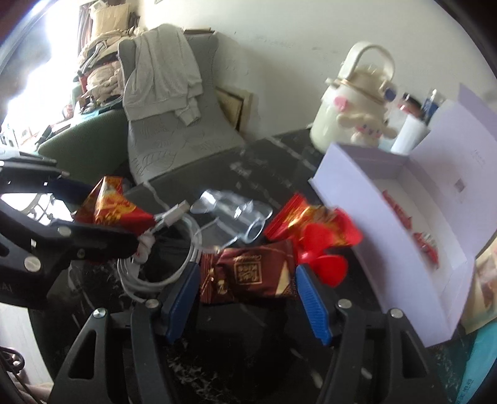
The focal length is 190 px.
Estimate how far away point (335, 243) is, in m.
0.132
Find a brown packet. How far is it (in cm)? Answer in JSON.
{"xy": [245, 274], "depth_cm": 12.0}
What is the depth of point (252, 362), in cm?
9.7
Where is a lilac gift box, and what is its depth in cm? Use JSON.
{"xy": [397, 265], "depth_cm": 11.7}
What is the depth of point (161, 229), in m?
0.145
